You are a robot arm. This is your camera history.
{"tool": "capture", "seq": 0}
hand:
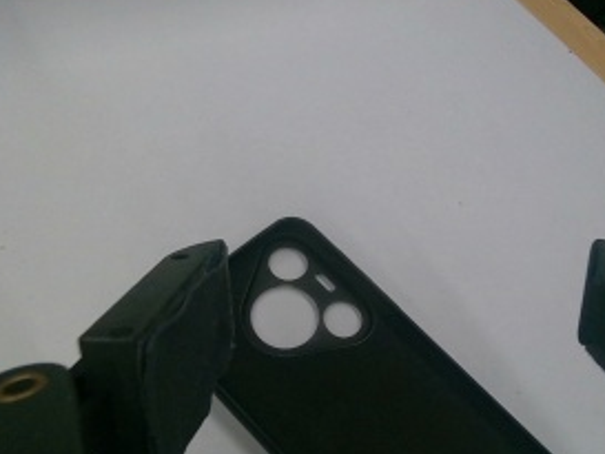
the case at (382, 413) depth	7 inches
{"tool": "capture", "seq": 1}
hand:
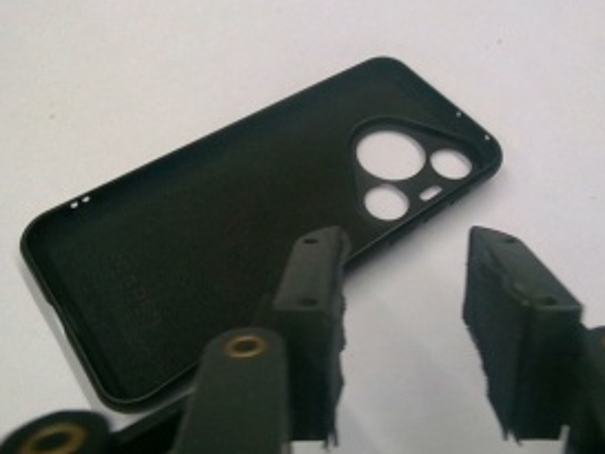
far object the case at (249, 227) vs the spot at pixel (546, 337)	the case at (249, 227)
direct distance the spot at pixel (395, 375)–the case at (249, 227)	3 inches
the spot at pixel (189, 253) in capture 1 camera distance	7 inches
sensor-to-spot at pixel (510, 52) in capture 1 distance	9 inches
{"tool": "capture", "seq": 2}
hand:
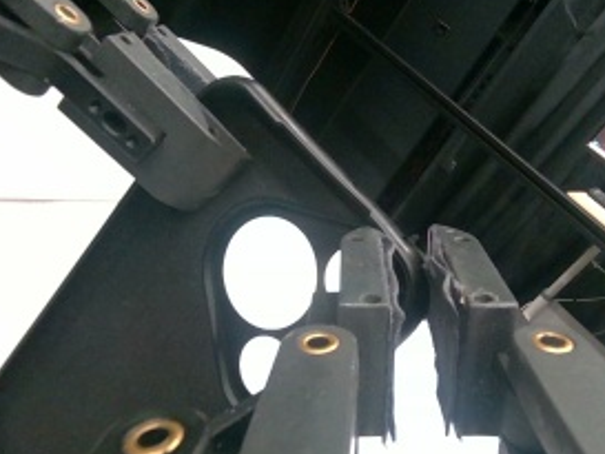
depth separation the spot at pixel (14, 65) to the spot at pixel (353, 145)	61 inches
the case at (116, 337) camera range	4 inches
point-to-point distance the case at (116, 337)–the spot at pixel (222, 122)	2 inches
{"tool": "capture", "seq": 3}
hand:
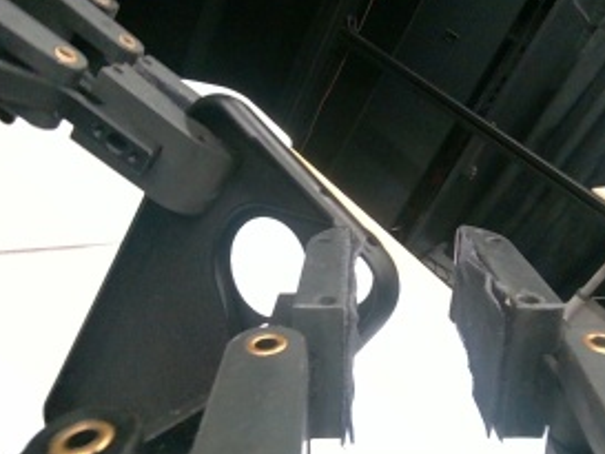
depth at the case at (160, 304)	6 inches
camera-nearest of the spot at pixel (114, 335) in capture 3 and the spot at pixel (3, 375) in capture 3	the spot at pixel (114, 335) in capture 3
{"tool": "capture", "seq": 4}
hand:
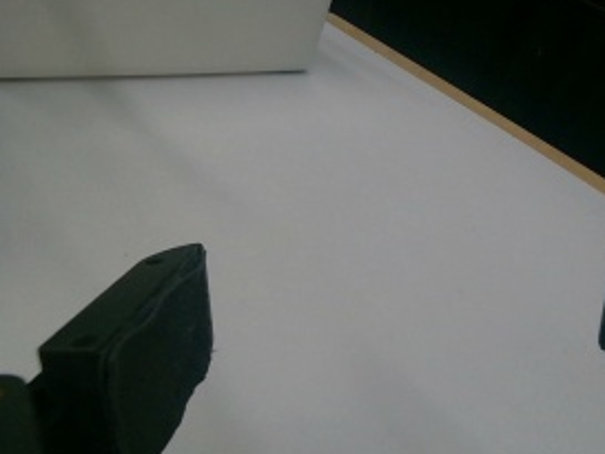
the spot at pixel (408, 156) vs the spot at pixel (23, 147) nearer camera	the spot at pixel (23, 147)
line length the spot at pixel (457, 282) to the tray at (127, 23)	11 inches
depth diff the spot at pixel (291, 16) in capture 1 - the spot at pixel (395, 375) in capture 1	4 inches
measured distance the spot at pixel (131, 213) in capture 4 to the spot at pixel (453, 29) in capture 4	59 inches
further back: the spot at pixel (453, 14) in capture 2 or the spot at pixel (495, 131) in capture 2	the spot at pixel (495, 131) in capture 2
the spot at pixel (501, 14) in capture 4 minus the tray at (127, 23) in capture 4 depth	42 inches
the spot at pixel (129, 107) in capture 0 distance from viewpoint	10 inches
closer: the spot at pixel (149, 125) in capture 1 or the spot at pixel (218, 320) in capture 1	the spot at pixel (218, 320) in capture 1
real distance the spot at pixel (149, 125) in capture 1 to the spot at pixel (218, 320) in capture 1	4 inches
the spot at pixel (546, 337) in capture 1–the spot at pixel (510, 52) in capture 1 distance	8 inches
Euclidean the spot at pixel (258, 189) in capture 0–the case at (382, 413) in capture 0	5 inches
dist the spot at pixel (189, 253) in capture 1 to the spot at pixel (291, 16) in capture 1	6 inches
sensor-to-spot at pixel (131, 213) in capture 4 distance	10 inches
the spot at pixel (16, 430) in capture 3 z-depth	9 inches
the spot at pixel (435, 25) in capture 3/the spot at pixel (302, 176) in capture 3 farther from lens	the spot at pixel (435, 25) in capture 3
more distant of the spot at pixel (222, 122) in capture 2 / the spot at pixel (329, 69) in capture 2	the spot at pixel (329, 69) in capture 2
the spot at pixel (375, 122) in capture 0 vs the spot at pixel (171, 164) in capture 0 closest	the spot at pixel (171, 164) in capture 0
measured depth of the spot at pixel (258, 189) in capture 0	10 inches
